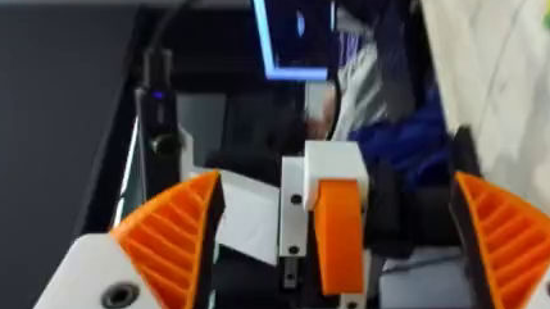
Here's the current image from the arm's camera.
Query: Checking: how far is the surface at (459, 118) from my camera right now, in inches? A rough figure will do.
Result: roughly 21 in
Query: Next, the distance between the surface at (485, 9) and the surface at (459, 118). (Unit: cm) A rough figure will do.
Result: roughly 13 cm
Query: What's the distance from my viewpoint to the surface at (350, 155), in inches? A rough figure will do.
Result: roughly 11 in
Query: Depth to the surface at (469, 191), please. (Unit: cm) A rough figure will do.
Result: roughly 14 cm
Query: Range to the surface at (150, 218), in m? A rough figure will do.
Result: roughly 0.15 m
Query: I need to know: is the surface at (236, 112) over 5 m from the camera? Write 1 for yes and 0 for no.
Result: 0
